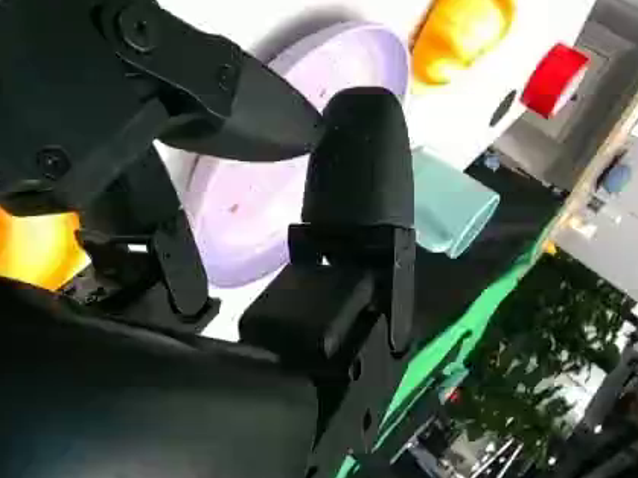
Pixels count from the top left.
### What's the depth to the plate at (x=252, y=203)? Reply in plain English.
1.3 feet or so.

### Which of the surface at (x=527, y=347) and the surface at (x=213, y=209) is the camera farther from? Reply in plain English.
The surface at (x=527, y=347), it's more distant.

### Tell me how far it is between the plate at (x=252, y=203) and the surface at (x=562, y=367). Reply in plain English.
It comes to 13.5 feet.

